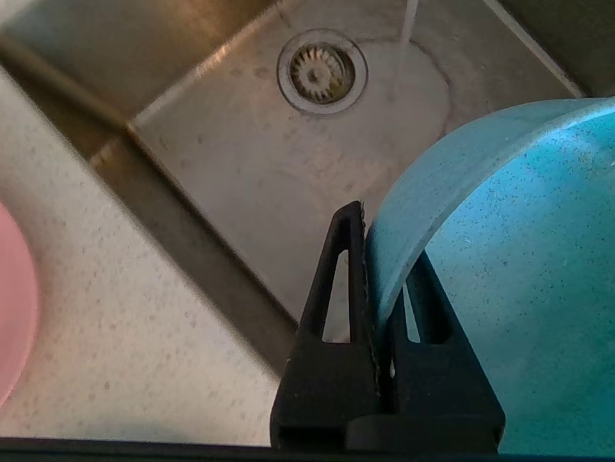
How much more distant than pixel (600,432) is pixel (177,385)? Tell me briefly.
I'd say 0.152 m.

What's the distance from my viewpoint to pixel (325,39)? Tell me briefly.
The camera is 0.548 m from pixel (325,39).

Can you tell how far pixel (589,32) is from the camera? Tell me briefly.
I'd estimate 0.450 m.

Tell me how far into the scene pixel (583,358) sits, measured from the camera. Tell me briefly.
Roughly 0.140 m.

Judging by depth only, is pixel (538,316) nearer to the viewer than pixel (250,125)? Return a boolean.
True

Find the distance between pixel (250,125) and pixel (589,32). Tell me briefly.
Somewhere around 0.408 m.

need distance pixel (325,39) to pixel (600,432)
Tell me briefly.
It comes to 0.533 m.

